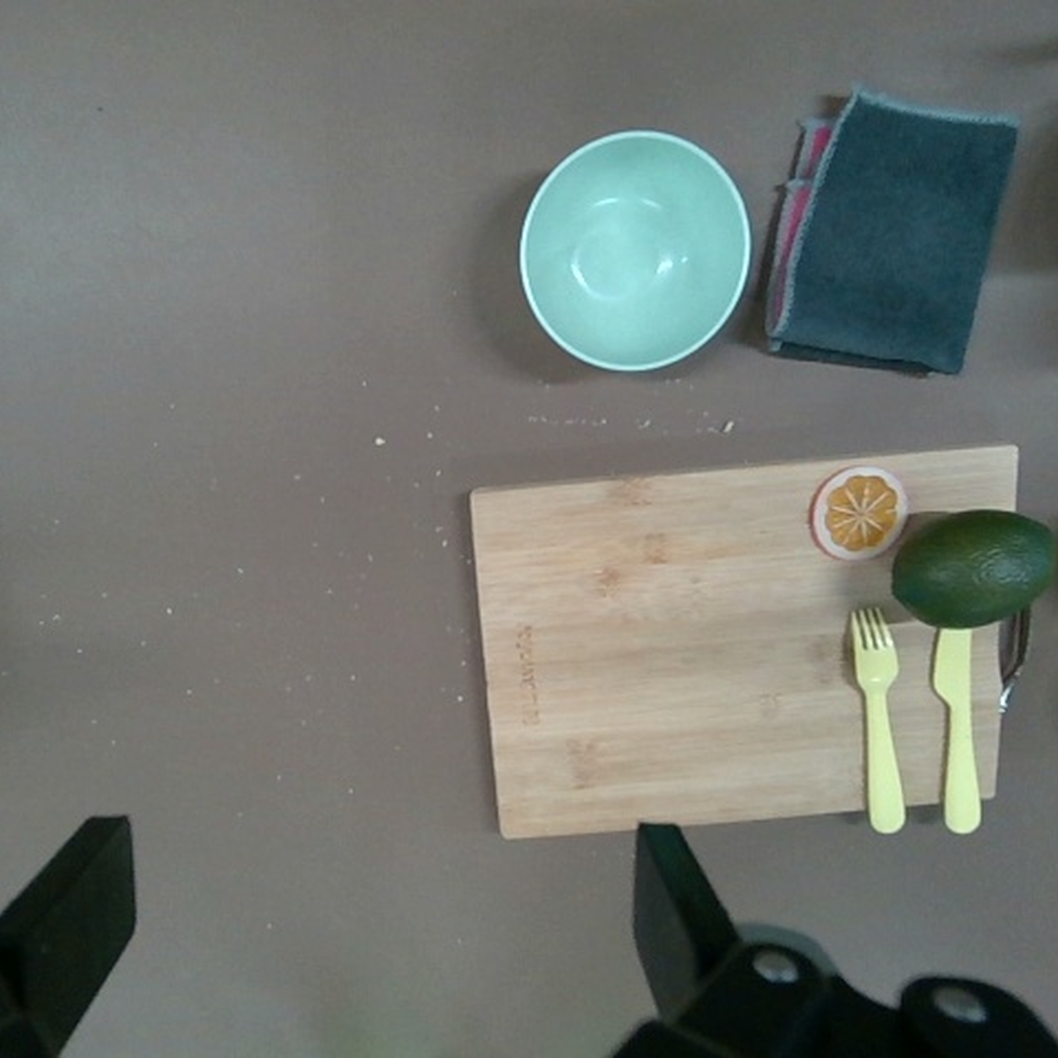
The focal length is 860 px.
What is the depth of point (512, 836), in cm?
56.9
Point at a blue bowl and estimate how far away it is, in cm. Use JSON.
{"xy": [635, 232], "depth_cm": 47.8}
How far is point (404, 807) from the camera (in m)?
0.580
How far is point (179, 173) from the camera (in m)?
0.488
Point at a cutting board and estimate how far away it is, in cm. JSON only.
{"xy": [666, 611], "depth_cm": 52.9}
